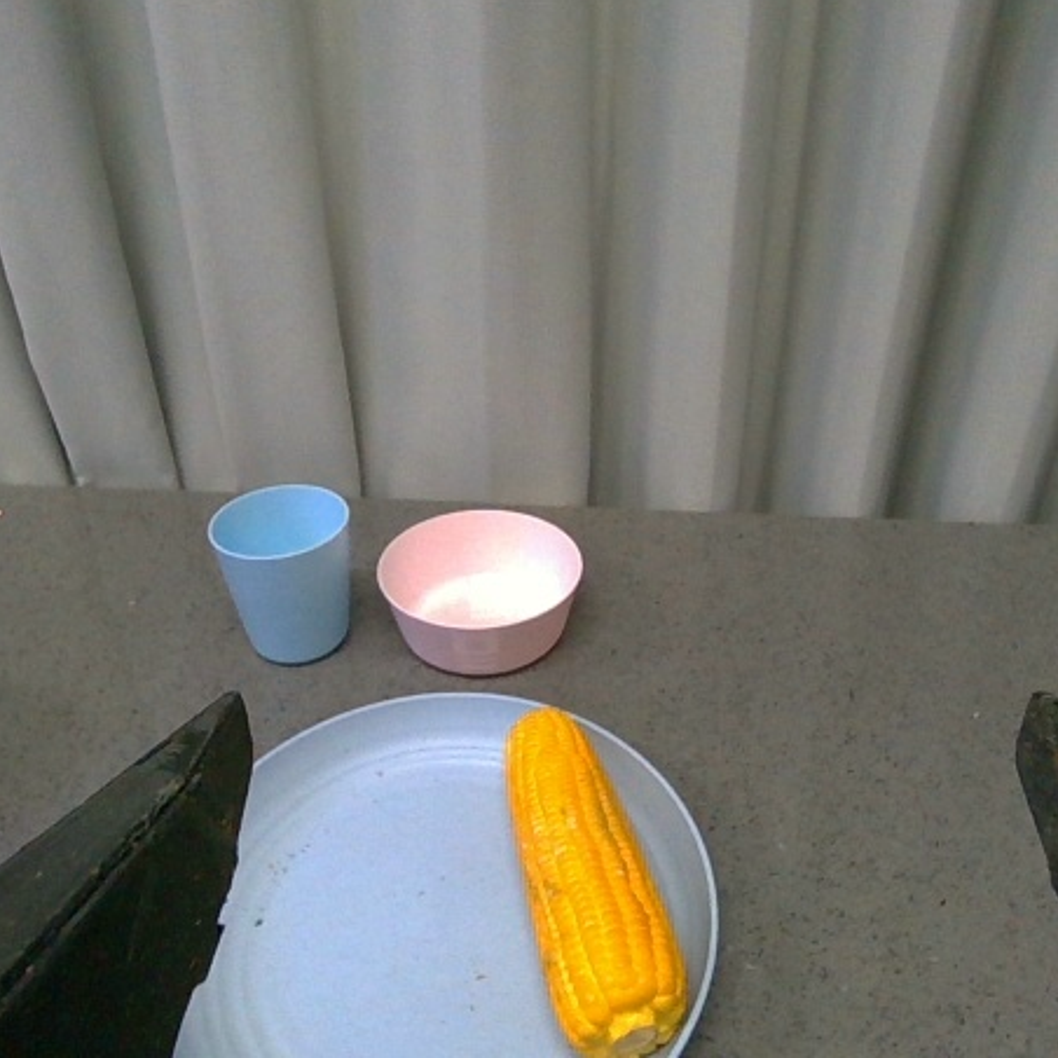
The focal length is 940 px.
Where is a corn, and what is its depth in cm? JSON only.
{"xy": [609, 946], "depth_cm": 32.8}
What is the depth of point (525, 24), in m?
0.527
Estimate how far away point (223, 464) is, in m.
0.714
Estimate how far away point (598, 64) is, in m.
0.565
